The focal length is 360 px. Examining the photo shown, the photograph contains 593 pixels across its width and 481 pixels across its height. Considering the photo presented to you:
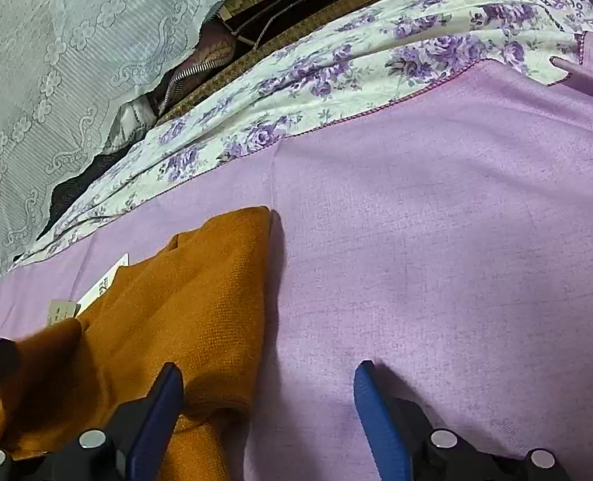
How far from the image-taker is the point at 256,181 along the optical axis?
0.764ft

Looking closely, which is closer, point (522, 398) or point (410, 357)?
point (522, 398)

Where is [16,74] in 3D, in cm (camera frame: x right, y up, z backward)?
(-47.6, 31.1, -43.8)

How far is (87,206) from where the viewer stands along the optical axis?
42.3 centimetres

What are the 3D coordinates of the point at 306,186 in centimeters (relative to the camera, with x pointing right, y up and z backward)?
(0.6, 3.0, -20.1)

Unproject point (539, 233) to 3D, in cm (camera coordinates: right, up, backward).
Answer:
(9.0, 0.5, -11.1)

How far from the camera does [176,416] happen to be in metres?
0.097

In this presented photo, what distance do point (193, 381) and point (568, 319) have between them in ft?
0.443

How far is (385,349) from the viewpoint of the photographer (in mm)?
116

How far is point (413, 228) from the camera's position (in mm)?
145

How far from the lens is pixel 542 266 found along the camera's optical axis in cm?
10.3

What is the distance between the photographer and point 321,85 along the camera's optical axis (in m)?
0.263

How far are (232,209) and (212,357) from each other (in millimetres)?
118

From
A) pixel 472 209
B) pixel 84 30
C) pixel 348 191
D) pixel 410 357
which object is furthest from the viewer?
pixel 84 30

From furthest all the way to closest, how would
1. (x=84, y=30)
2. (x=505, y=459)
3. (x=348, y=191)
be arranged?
(x=84, y=30), (x=348, y=191), (x=505, y=459)

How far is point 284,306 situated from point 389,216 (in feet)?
0.200

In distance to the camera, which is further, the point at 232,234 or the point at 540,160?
the point at 232,234

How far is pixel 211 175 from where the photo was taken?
0.274 metres

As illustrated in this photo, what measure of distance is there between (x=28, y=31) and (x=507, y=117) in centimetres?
66.3

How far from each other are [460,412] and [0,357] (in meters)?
0.202

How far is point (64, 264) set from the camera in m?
0.382

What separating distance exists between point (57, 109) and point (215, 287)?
1.875 feet

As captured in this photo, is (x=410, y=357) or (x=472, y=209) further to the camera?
(x=472, y=209)
